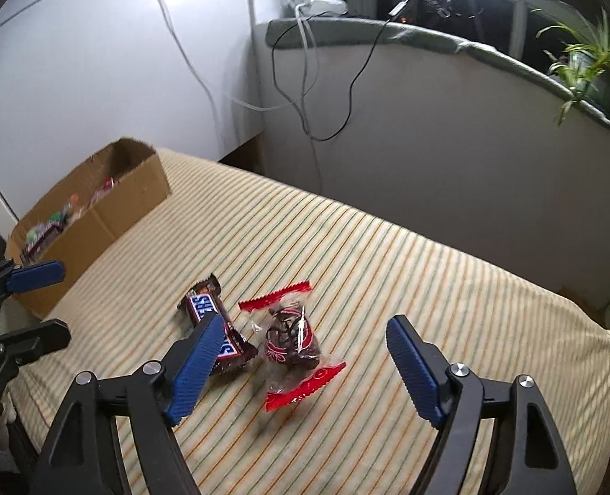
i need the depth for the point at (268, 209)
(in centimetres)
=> 26.6
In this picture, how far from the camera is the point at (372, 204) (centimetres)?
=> 64.0
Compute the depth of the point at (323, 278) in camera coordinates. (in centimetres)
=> 21.1
